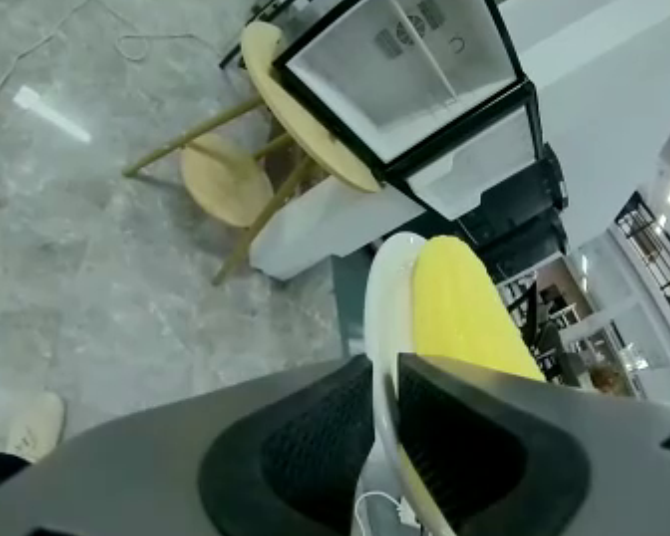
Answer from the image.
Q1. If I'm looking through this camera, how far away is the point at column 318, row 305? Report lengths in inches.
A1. 48.3

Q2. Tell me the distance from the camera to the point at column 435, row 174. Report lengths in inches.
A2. 28.9

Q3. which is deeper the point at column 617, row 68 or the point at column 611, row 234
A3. point at column 611, row 234

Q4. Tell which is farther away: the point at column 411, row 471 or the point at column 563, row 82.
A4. point at column 563, row 82

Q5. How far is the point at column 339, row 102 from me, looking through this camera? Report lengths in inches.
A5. 26.9

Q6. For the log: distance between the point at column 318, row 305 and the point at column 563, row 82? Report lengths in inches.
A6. 46.1

